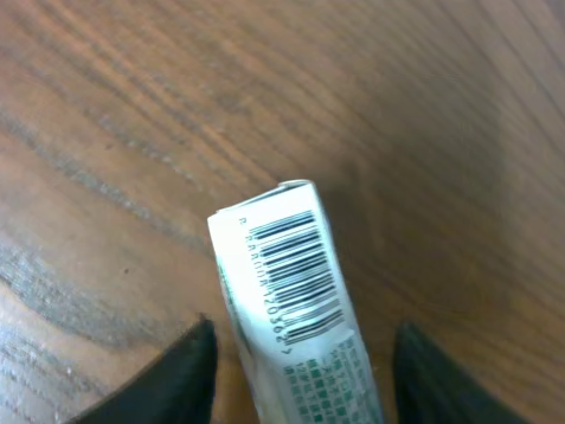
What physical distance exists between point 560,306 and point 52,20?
229mm

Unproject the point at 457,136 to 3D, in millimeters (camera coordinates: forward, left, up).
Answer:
(160, -75, 32)

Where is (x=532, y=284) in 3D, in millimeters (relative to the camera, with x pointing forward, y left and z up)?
(164, -111, -32)

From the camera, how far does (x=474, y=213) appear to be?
0.522 ft

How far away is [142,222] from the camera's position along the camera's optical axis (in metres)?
0.125

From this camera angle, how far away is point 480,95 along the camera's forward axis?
0.166 metres

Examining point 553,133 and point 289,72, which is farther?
point 553,133

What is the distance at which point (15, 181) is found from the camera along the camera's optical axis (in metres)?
0.117

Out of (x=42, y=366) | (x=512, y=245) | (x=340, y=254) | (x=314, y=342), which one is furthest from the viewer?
(x=512, y=245)

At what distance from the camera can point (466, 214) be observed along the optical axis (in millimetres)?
158

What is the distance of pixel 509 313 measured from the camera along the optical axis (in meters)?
0.159

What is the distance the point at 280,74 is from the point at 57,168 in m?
0.080

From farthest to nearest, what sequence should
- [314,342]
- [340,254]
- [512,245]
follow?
[512,245] → [340,254] → [314,342]

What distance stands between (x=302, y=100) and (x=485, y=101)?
8.7 centimetres

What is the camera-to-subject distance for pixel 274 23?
143 mm

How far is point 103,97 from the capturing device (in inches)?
4.93

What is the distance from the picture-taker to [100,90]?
0.411 feet

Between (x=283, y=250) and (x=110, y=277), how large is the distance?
0.067 m

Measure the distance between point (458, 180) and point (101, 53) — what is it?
0.466 feet

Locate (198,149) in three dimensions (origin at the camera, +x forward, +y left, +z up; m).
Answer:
(0.131, 0.028, 0.021)

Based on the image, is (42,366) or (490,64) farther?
(490,64)

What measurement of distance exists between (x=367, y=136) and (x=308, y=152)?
2.6 cm

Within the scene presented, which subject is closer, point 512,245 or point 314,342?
point 314,342
